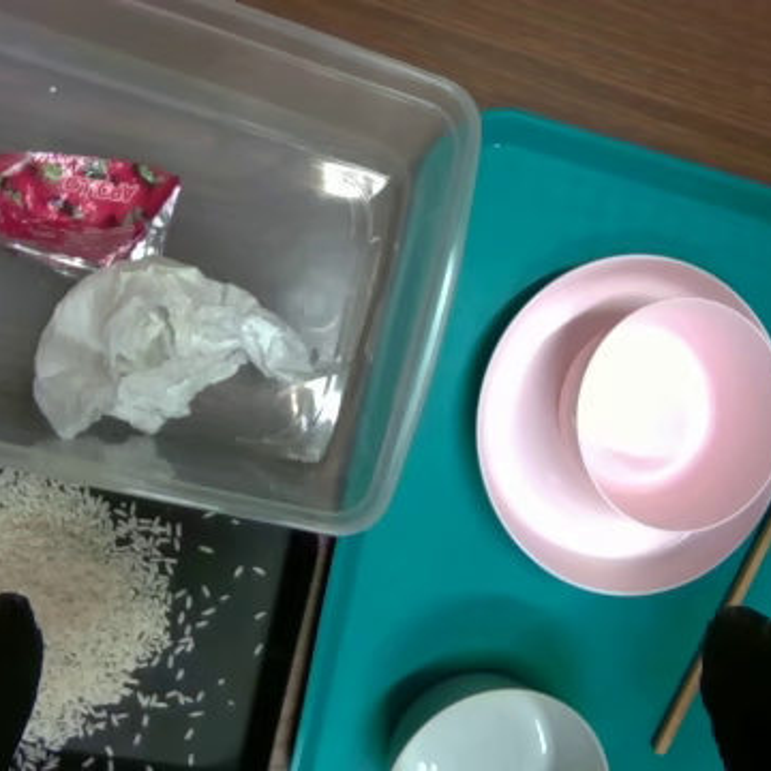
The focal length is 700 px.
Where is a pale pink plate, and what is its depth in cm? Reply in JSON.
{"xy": [617, 557], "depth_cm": 39.0}
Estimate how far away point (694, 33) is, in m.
0.404
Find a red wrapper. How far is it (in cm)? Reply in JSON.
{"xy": [76, 206], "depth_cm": 32.1}
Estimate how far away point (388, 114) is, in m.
0.311
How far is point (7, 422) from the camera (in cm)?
33.4
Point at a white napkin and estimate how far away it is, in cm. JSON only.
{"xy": [155, 330], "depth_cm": 31.1}
